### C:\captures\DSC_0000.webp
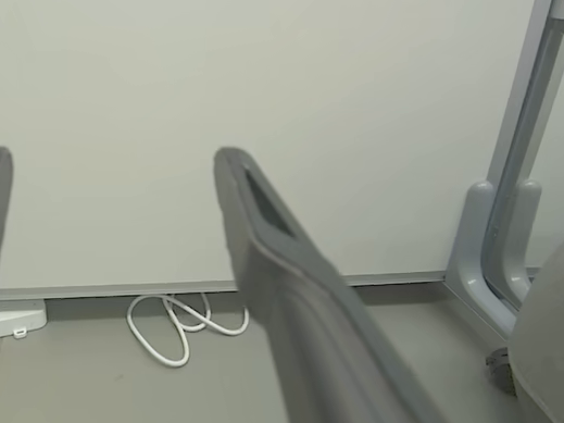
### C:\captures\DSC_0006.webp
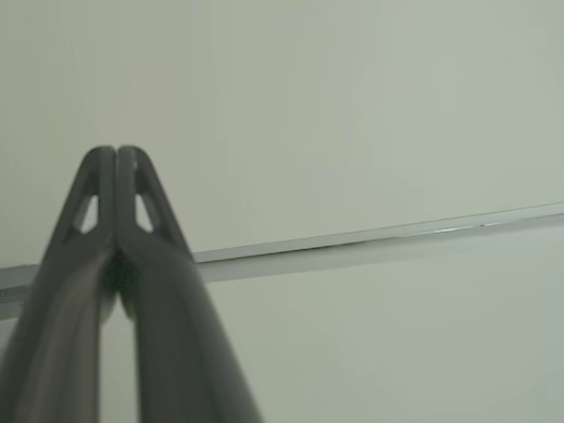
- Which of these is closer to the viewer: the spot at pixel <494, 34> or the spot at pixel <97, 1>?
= spot at pixel <97, 1>
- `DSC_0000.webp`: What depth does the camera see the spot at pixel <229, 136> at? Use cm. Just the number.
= 75.9
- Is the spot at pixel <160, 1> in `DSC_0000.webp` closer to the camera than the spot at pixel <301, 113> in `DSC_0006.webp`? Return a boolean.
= True
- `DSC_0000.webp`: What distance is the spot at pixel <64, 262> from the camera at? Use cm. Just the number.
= 78.3
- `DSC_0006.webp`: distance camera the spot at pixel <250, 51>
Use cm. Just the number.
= 72.1
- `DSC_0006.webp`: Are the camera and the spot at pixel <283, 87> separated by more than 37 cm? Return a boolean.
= True
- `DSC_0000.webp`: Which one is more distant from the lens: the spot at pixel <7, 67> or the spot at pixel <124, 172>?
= spot at pixel <124, 172>
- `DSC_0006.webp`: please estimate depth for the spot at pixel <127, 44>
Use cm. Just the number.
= 67.3
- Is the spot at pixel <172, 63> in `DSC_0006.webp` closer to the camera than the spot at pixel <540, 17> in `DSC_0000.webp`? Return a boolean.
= True
